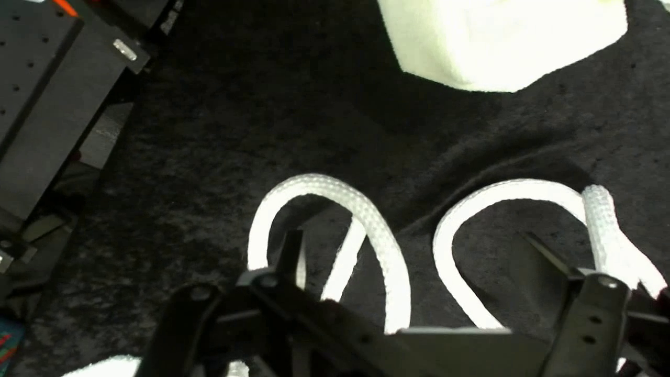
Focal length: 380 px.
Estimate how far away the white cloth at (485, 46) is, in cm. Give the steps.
Physical size ≈ 12.1 cm
Endpoints: (393, 46), (606, 46)
Size in pixels = 606 - 393 = 213 px
Depth = focal length × physical size / size in pixels = 380 × 12.1 / 213 = 21.6 cm
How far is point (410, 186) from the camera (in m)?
0.282
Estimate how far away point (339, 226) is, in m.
0.291
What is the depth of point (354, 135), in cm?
27.0
